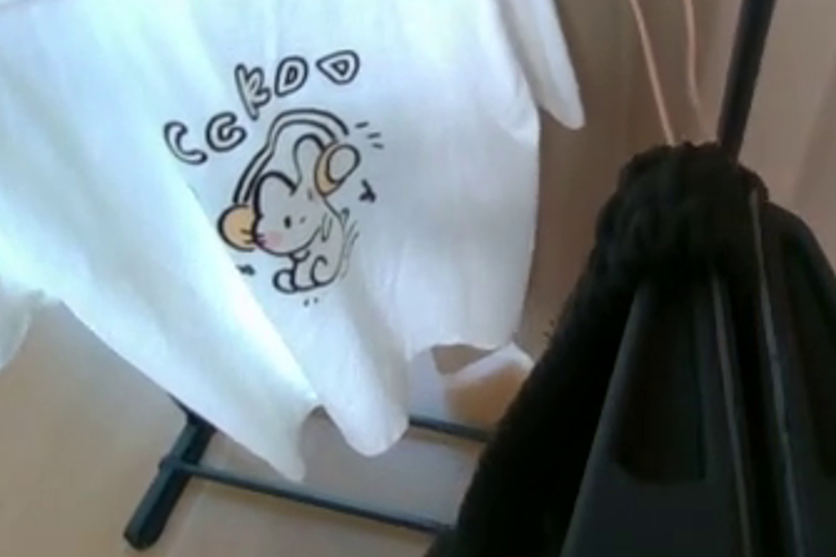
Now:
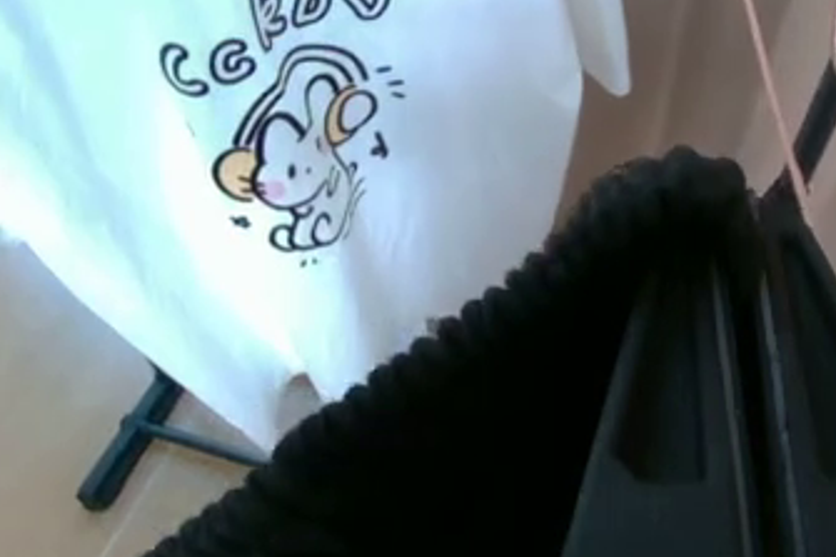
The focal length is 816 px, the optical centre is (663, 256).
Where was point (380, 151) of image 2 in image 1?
[368, 196]
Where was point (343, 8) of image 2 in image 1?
[319, 76]
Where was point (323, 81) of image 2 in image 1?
[308, 140]
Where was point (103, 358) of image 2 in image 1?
[139, 405]
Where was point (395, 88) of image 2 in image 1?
[374, 140]
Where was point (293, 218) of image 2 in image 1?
[292, 263]
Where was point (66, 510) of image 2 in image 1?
[113, 550]
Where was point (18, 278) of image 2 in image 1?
[59, 335]
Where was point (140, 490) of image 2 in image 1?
[182, 527]
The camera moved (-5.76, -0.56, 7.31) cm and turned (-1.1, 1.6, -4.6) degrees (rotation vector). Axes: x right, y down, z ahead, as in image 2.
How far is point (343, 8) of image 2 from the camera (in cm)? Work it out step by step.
Match in image 1: (319, 76)
Lens distortion: small
Without the rotation = (319, 76) rotated by (1.1, -1.6, 4.6) degrees = (307, 29)
Disparity in x = 307 - 343 = -36 px
Pixels from centre = 307 - 663 = -356 px
Depth = (focal length × move right - pixels from centre × move ahead) / disparity = (816 × (-5.76) - (-356) × 7.31) / (-36) = (-4700.16 - (-2602.36)) / (-36) = -2097.8 / (-36) = 58.3 cm
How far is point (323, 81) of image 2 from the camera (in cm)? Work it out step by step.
Match in image 1: (308, 140)
Lens distortion: small
Without the rotation = (308, 140) rotated by (1.1, -1.6, 4.6) degrees = (291, 93)
Disparity in x = 291 - 323 = -32 px
Pixels from centre = 291 - 663 = -372 px
Depth = (focal length × move right - pixels from centre × move ahead) / disparity = (816 × (-5.76) - (-372) × 7.31) / (-32) = (-4700.16 - (-2719.32)) / (-32) = -1980.84 / (-32) = 61.9 cm
